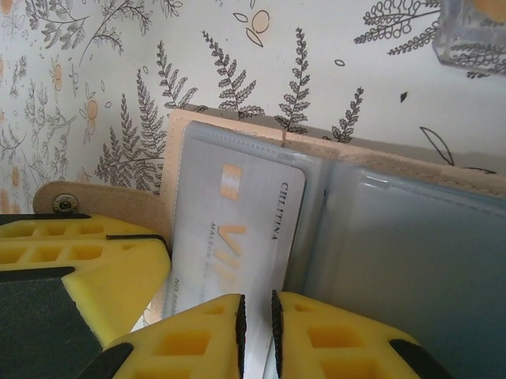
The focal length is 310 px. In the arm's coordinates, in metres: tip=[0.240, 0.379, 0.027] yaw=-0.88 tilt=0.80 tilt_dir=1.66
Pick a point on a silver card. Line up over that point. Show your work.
Silver card: at (229, 230)
Spot straight below the gripper: (268, 302)
Error right in the picture ≈ -0.016 m
Error up in the picture ≈ 0.022 m
Picture right, in the arm's axes = (cos(yaw), sin(yaw)) = (cos(-0.88), sin(-0.88)) = (0.637, -0.771)
Picture up, in the arm's axes = (-sin(yaw), cos(yaw)) = (0.771, 0.637)
Move = error right × picture right + error up × picture up = -0.016 × (0.637, -0.771) + 0.022 × (0.771, 0.637) = (0.007, 0.026) m
New position = tip + move = (0.240, 0.379) + (0.007, 0.026) = (0.247, 0.405) m
Length of the move = √(0.007² + 0.026²) = 0.027 m
Lined up already (within 0.02 m)? 0.027 ≥ 0.02, so no
